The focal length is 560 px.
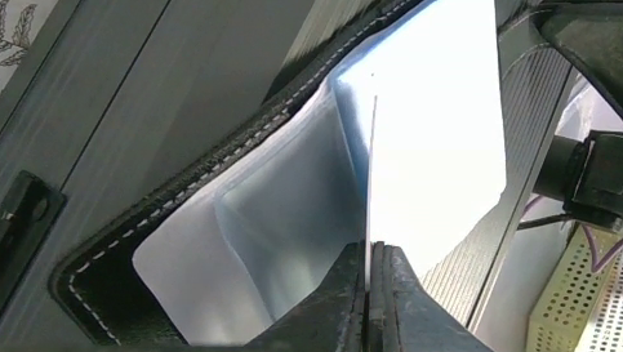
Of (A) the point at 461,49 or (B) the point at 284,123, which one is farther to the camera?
(A) the point at 461,49

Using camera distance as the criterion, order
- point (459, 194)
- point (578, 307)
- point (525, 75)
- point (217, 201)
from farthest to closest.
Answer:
point (578, 307) → point (525, 75) → point (459, 194) → point (217, 201)

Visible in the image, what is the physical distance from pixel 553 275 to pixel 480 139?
79.1cm

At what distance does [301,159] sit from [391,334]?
0.06m

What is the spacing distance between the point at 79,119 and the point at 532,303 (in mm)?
826

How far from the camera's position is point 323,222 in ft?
0.49

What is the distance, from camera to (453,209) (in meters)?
0.20

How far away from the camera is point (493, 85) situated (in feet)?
0.62

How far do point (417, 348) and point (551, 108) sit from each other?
233 mm

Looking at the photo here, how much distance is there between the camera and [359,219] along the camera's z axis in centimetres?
16.0

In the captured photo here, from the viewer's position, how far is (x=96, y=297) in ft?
0.37

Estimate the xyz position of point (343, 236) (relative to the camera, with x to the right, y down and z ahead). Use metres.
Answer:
(0.010, 0.017, 0.157)

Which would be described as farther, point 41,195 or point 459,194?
point 459,194

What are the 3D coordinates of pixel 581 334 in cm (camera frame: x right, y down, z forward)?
(40.6, 23.9, 78.6)

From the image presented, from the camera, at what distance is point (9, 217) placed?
0.14m

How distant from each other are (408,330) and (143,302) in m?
0.06

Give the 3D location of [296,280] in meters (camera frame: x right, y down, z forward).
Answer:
(-0.004, 0.028, 0.149)

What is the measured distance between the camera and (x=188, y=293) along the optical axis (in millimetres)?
126

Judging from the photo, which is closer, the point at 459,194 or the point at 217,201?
the point at 217,201

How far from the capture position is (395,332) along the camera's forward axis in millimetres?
83

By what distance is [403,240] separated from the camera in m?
0.18

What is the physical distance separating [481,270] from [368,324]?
0.18 m

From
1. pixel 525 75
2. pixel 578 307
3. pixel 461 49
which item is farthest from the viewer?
pixel 578 307
